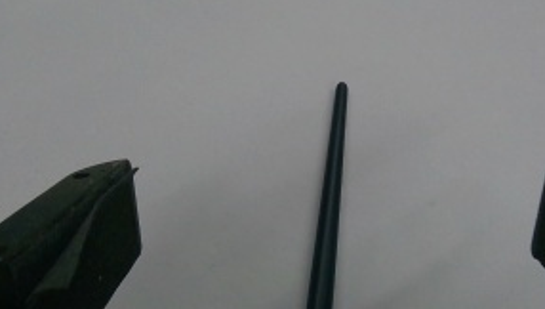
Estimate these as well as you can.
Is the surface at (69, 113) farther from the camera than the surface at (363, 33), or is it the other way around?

the surface at (363, 33)

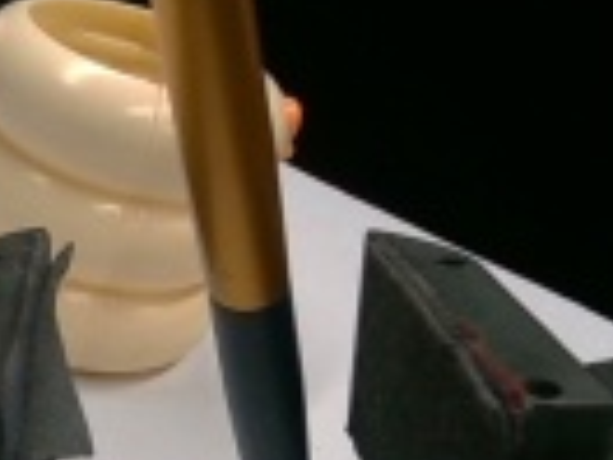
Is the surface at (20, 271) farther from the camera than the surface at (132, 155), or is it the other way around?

the surface at (132, 155)

